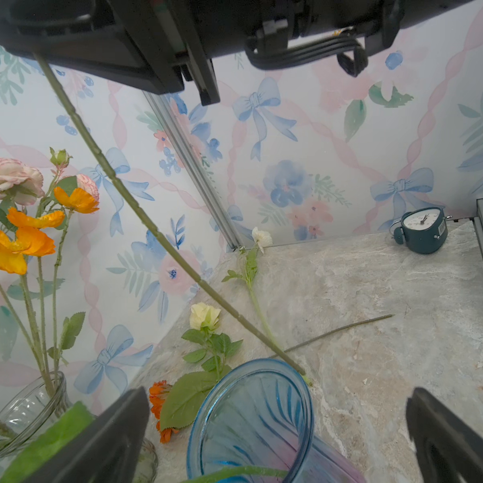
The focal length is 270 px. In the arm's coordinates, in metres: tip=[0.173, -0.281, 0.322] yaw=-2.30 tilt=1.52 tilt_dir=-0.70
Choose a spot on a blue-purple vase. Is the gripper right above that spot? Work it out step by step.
Blue-purple vase: pixel (255, 414)
Spot straight below the gripper: below the picture
Error right in the picture ≈ -0.076 m
Error up in the picture ≈ 0.079 m
Picture right, in the arm's axes = (cos(yaw), sin(yaw)) = (cos(-2.30), sin(-2.30)) = (-0.666, -0.746)
Picture up, in the arm's axes = (-sin(yaw), cos(yaw)) = (0.746, -0.666)
Move = error right × picture right + error up × picture up = -0.076 × (-0.666, -0.746) + 0.079 × (0.746, -0.666) = (0.110, 0.004) m
Target = tip + move = (0.173, -0.281) + (0.110, 0.004) = (0.283, -0.277) m
Length of the move = √(0.110² + 0.004²) = 0.110 m
Lined up (within 0.02 m)? 0.110 ≥ 0.02, so no
